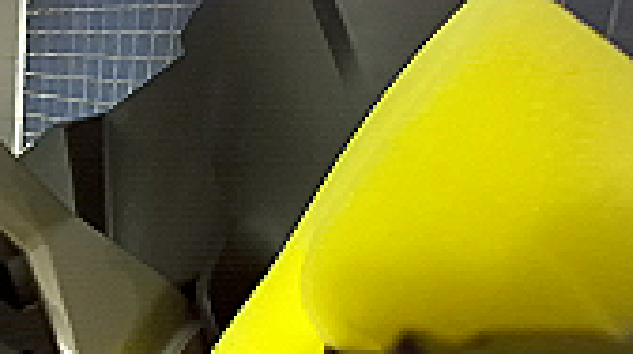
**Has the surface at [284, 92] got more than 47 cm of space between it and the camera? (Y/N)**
N

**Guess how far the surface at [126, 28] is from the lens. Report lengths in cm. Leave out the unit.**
71.4

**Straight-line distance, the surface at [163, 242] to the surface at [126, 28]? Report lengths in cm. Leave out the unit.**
60.7

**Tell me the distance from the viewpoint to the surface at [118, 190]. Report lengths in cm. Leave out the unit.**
37.9

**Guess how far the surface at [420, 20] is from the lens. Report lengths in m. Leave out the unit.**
0.199

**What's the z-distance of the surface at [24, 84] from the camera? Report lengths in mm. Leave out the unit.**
874

